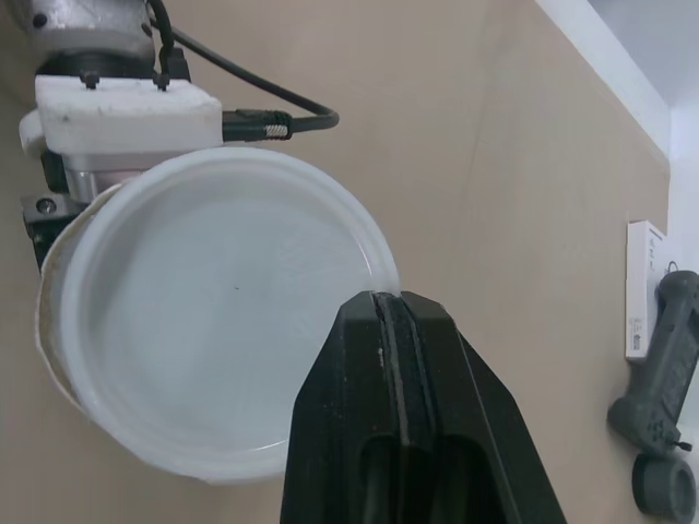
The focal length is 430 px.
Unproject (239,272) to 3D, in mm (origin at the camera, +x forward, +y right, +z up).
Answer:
(103, -27, -2)

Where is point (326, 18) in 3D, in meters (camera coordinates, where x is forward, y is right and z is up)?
(0.329, -0.020, 0.195)

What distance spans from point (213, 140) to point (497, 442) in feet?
0.39

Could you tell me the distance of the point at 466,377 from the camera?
0.214 feet

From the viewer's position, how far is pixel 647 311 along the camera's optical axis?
511 millimetres

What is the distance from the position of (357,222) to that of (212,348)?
46 mm

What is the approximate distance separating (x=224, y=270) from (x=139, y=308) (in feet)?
0.07

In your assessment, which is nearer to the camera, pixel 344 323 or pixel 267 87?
pixel 344 323

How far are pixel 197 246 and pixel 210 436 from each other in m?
0.04

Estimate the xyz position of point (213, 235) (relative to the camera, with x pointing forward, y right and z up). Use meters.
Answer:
(0.101, -0.033, 0.007)

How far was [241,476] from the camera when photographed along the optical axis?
0.09m

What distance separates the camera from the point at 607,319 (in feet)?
1.64

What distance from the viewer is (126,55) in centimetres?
17.7

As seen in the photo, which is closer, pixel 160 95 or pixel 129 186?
pixel 129 186

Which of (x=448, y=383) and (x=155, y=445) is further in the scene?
(x=155, y=445)

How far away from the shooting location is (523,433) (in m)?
0.06

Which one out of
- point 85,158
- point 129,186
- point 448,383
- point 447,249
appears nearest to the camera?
point 448,383

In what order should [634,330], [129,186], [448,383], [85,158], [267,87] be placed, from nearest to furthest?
[448,383], [129,186], [85,158], [267,87], [634,330]

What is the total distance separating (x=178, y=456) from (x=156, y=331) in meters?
0.03

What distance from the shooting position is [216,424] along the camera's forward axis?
0.317 ft

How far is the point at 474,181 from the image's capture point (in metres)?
0.40

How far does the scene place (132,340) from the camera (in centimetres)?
9.2

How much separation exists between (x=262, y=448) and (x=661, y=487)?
0.55 m
